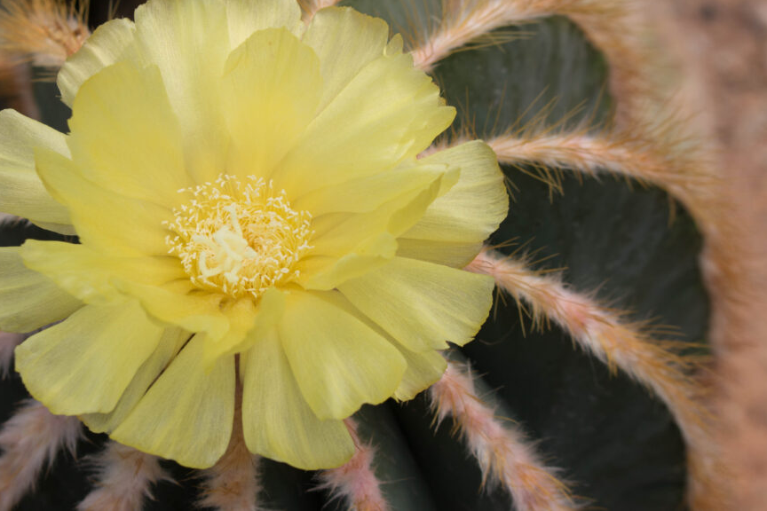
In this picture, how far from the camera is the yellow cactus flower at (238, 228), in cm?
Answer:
13.2 cm from the camera.
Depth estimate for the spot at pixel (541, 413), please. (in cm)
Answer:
Its depth is about 16.2 cm.
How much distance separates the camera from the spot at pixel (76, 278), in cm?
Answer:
Maybe 12.1 cm.
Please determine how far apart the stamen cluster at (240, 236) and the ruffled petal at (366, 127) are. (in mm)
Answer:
Close to 17 mm.
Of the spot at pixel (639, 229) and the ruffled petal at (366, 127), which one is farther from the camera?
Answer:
The spot at pixel (639, 229).
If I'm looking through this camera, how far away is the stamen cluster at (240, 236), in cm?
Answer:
I'd say 13.1 cm.
